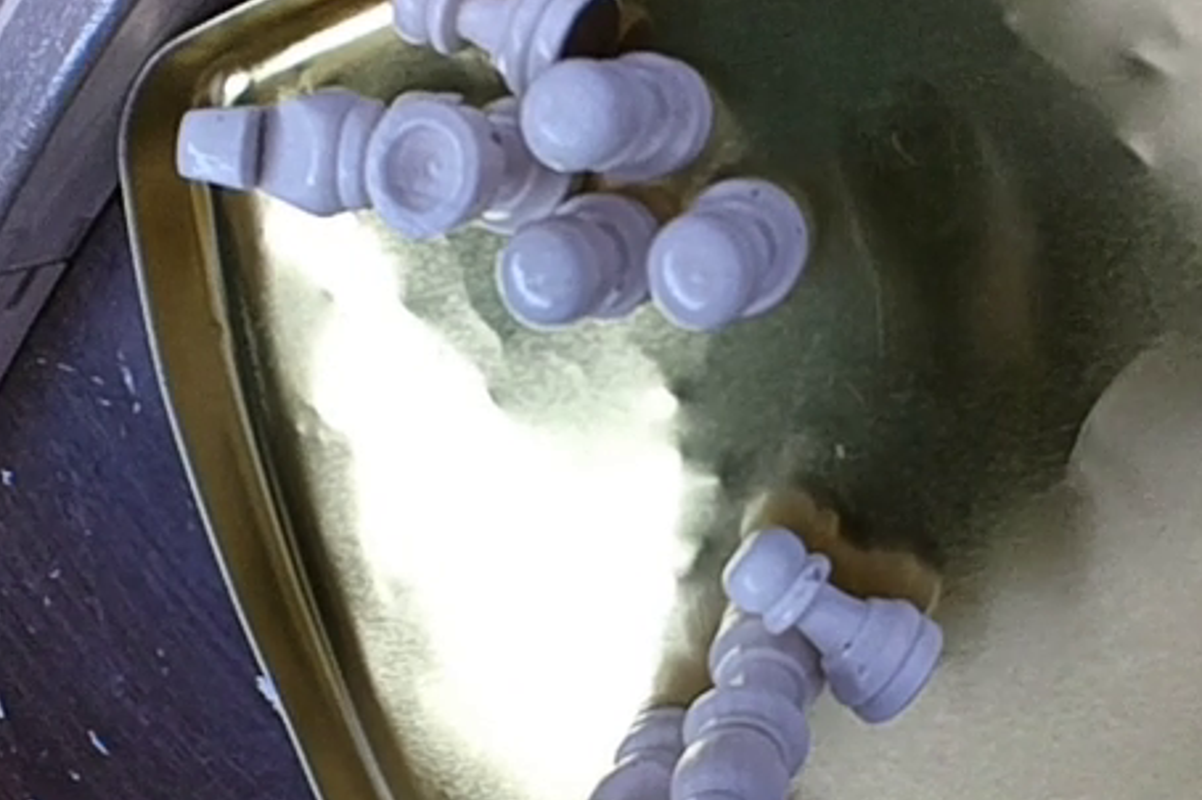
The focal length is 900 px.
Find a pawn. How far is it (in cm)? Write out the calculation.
Location: (882, 645)
Opposite edges: (740, 552), (922, 688)
Span in pixels = √((922 − 740)² + (688 − 552)²) = 227 px
Physical span ≈ 2.8 cm
Distance = focal length × physical span / span in pixels = 900 × 2.8 / 227 = 11.1 cm
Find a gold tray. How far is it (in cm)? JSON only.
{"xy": [1123, 372], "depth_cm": 10.5}
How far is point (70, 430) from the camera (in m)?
0.136
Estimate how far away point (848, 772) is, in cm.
12.9
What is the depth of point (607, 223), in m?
0.099
